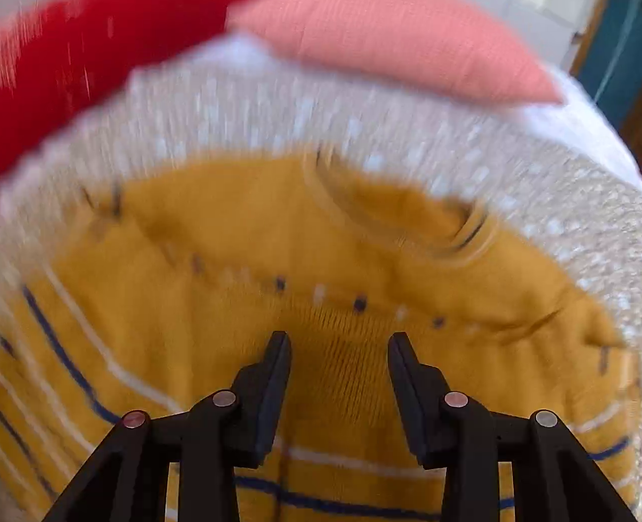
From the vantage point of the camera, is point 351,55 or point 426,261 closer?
point 426,261

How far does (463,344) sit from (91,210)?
26.7cm

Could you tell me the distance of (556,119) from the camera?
1.198ft

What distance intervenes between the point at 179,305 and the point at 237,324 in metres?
0.034

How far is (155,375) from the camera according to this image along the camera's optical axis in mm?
126

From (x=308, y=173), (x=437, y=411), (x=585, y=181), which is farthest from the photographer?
(x=585, y=181)

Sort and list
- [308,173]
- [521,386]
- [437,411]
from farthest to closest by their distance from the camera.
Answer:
[308,173] → [521,386] → [437,411]

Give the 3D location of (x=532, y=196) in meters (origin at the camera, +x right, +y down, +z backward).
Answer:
(0.193, -0.059, -0.232)

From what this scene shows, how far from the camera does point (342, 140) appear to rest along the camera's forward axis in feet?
0.820

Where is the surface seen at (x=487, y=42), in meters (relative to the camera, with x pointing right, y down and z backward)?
(0.183, -0.247, -0.246)

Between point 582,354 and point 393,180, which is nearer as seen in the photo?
point 582,354

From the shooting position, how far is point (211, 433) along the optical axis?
65mm

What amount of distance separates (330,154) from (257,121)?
0.283 feet

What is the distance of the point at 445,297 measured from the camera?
16.4cm

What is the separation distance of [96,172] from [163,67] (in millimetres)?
230

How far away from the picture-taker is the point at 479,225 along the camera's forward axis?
184 mm

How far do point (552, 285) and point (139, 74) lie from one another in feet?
1.748

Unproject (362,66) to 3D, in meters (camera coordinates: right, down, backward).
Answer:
(0.047, -0.236, -0.322)

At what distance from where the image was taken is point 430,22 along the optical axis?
0.255m

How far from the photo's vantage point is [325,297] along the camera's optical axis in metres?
0.162

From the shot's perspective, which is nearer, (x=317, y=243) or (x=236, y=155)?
(x=317, y=243)

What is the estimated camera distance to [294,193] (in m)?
0.200

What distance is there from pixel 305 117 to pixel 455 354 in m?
0.237
